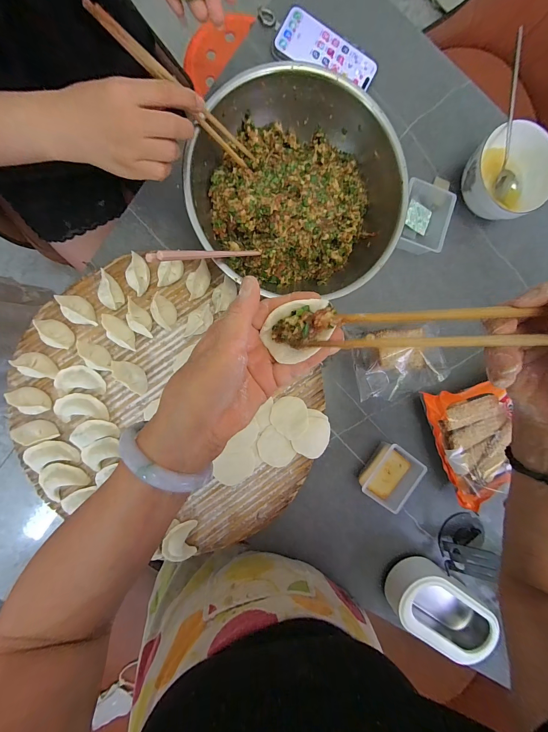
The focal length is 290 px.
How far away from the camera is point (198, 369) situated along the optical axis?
0.616ft

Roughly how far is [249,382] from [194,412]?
0.056 m

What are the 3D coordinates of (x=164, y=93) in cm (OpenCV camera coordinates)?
(-10.2, -25.4, 27.3)

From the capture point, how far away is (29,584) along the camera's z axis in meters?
0.208

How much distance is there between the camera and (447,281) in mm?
481

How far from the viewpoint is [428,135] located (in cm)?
46.5

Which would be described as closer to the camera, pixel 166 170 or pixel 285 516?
pixel 166 170

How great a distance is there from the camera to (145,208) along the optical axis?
41.3cm

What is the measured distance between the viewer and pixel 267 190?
377 mm

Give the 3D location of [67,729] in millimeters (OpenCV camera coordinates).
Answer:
(-125, 219, 176)

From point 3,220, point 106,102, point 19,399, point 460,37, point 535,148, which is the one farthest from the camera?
point 460,37

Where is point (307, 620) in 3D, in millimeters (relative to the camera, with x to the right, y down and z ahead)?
(38, 285, 328)

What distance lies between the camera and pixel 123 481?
0.201 meters

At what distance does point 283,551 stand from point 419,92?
2.493 feet

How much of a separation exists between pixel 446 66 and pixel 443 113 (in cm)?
6.5

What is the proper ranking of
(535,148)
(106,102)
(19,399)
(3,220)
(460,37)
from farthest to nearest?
(460,37) > (3,220) > (535,148) > (19,399) > (106,102)

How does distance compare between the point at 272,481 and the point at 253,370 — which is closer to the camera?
the point at 253,370

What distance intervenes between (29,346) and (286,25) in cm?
57.1

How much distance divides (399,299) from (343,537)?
15.97 inches

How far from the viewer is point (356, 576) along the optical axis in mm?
500

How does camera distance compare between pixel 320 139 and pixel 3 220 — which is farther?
pixel 3 220

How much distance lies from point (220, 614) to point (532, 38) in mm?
1294

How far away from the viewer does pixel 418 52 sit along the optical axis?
45.2cm
